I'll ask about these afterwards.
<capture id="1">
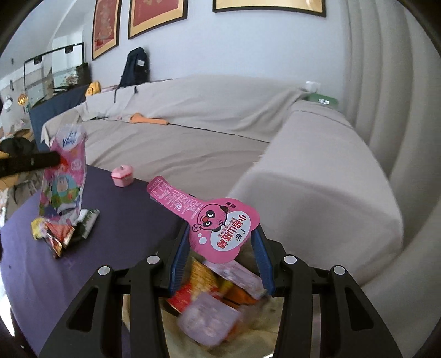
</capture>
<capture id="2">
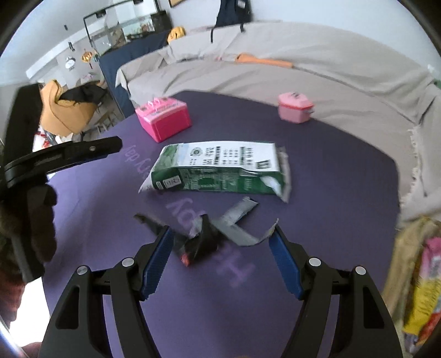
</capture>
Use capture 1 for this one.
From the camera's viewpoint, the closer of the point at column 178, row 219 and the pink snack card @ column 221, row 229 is the pink snack card @ column 221, row 229.
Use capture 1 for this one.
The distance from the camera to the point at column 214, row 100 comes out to 32.2in.
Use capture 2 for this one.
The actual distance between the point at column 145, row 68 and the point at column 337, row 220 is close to 79.7in.
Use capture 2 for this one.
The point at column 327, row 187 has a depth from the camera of 6.6in.
